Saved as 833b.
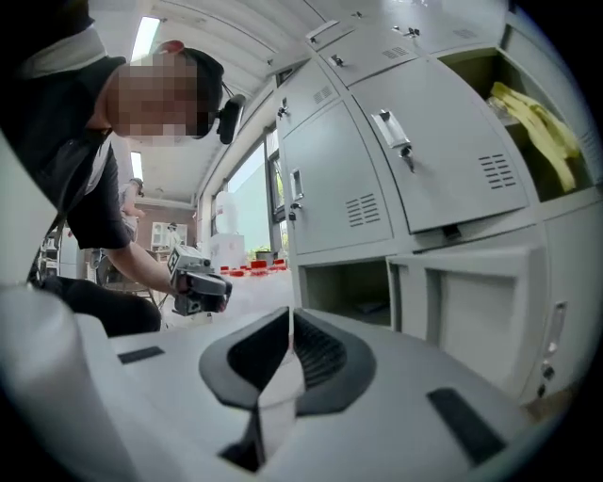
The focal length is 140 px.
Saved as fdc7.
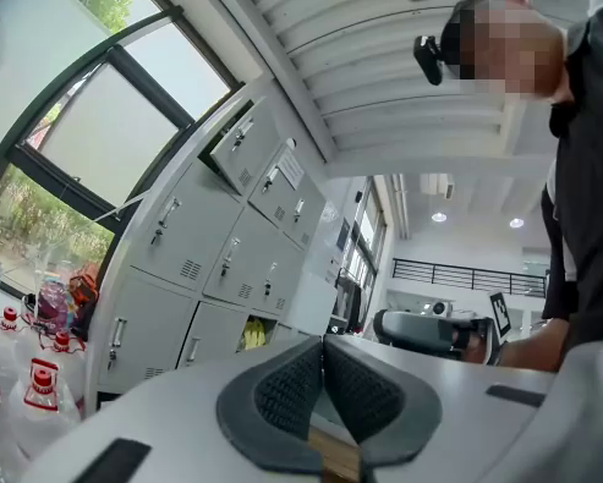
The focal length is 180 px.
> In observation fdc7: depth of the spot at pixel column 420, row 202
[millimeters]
5317 millimeters
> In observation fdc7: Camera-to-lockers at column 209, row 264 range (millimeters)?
745 millimeters
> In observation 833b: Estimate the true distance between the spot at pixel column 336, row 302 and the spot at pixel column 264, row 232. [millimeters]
1617 millimeters
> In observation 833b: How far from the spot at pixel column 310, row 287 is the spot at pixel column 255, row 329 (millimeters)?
365 millimeters
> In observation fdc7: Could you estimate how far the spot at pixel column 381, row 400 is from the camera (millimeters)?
58 millimeters
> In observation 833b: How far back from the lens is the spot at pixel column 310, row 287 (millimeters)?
424 millimeters
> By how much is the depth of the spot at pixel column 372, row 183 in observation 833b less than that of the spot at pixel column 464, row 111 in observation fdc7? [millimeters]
839 millimeters
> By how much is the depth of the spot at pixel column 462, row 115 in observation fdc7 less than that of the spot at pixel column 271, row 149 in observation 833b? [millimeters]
758 millimeters
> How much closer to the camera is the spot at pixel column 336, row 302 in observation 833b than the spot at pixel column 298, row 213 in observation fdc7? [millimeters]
684 millimeters
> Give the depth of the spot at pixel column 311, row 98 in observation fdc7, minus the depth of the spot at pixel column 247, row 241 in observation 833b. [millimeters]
-540 millimeters
